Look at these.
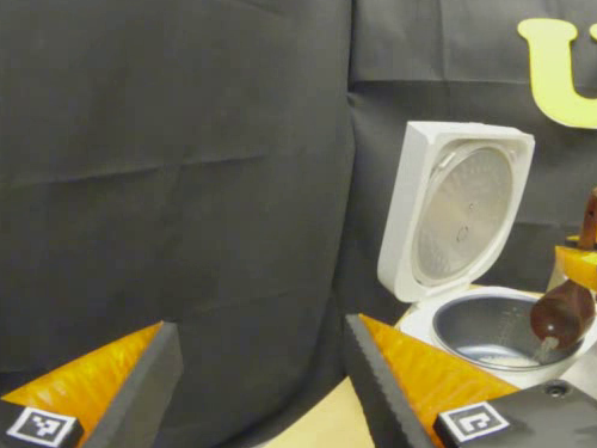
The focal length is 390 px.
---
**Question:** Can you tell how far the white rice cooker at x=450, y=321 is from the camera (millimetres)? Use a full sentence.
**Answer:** Measured from the camera, the white rice cooker at x=450, y=321 is 549 mm away.

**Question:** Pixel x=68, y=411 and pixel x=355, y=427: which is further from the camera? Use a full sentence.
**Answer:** For pixel x=68, y=411 versus pixel x=355, y=427, the deeper object is pixel x=355, y=427.

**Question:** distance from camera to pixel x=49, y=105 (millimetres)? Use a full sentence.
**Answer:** Pixel x=49, y=105 sits 468 mm from the camera.

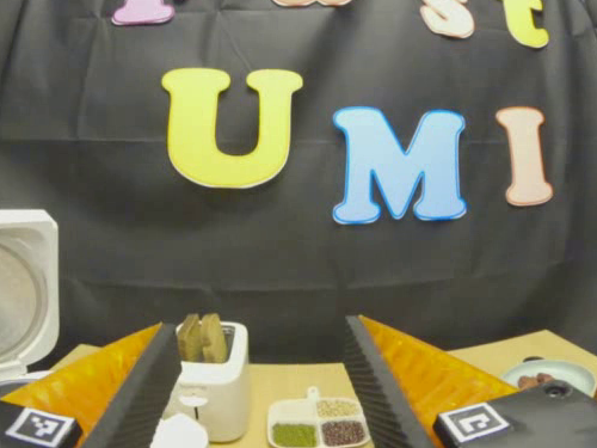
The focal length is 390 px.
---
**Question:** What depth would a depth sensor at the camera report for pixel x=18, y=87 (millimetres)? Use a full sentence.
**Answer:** The depth of pixel x=18, y=87 is 867 mm.

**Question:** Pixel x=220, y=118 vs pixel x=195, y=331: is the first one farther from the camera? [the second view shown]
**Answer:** Yes.

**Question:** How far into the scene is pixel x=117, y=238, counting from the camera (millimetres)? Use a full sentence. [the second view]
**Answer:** The distance from the camera to pixel x=117, y=238 is 927 mm.

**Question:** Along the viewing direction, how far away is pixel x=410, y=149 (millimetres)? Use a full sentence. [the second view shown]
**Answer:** Along the camera's viewing axis, pixel x=410, y=149 is 981 mm out.

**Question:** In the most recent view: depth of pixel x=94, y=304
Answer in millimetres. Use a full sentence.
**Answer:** Looking through the camera, pixel x=94, y=304 is about 931 mm away.

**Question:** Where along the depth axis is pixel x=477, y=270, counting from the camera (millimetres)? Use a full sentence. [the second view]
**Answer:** From where the picture was taken, pixel x=477, y=270 is about 1020 mm away.

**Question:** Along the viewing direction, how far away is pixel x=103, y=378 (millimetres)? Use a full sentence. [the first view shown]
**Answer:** The range from the camera to pixel x=103, y=378 is 105 mm.

